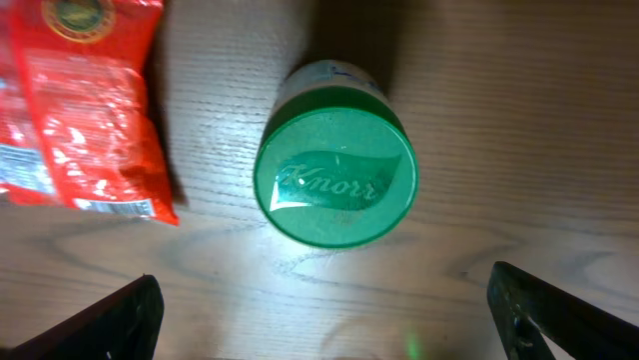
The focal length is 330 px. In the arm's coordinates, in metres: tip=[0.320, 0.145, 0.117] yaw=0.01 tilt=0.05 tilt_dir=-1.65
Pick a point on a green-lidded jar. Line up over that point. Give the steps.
Green-lidded jar: pixel (335, 174)
Where the gripper would land: (317, 217)
Error right in the image ≈ 0.007 m
Error up in the image ≈ 0.020 m
Image right, in the arm's axes = (cos(yaw), sin(yaw)) = (cos(0.01), sin(0.01)) = (1.000, 0.010)
Image up, in the arm's axes = (-sin(yaw), cos(yaw)) = (-0.010, 1.000)
Move = error right × image right + error up × image up = 0.007 × (1.000, 0.010) + 0.020 × (-0.010, 1.000) = (0.007, 0.020) m
New position = tip + move = (0.320, 0.145) + (0.007, 0.020) = (0.327, 0.165) m
Distance to move = √(0.007² + 0.020²) = 0.021 m
Lined up already (within 0.02 m)? 0.021 ≥ 0.02, so no
